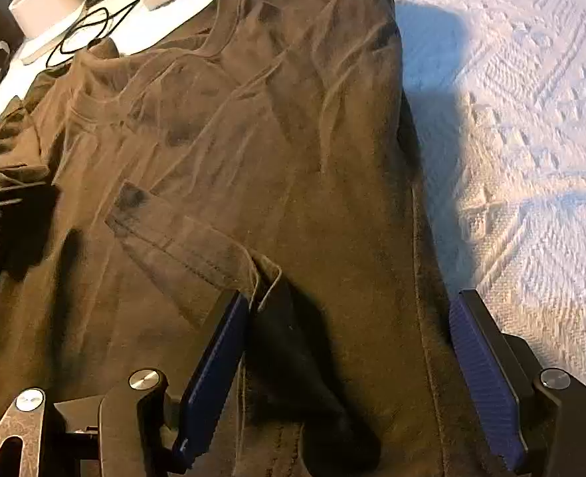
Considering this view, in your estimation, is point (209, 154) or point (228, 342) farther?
point (209, 154)

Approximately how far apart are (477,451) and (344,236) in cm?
8.3

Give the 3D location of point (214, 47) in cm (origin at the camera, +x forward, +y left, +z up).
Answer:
(24.3, 5.4, 12.1)

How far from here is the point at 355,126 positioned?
15.8 centimetres

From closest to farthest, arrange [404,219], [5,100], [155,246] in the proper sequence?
[404,219] → [155,246] → [5,100]

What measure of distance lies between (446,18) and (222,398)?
0.220 m

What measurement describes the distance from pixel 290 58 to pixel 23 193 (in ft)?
0.575

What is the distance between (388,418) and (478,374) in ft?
0.120

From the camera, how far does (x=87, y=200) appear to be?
219 millimetres

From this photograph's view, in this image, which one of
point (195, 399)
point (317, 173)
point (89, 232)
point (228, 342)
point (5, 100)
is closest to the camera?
point (195, 399)

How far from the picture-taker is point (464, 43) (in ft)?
0.602

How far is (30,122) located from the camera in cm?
30.1

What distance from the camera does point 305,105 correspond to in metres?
0.177

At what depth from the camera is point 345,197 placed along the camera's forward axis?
147mm

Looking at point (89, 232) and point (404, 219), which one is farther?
point (89, 232)

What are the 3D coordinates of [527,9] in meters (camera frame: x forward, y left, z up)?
(0.181, -0.132, 0.130)

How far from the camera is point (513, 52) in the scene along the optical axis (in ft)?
0.557

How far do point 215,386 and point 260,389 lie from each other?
0.039m

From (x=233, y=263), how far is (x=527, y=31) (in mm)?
189

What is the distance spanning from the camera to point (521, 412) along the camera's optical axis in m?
0.063

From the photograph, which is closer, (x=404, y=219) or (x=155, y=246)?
(x=404, y=219)

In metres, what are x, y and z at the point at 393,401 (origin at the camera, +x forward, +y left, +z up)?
(0.112, -0.028, -0.048)

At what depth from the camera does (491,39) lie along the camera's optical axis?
0.587ft
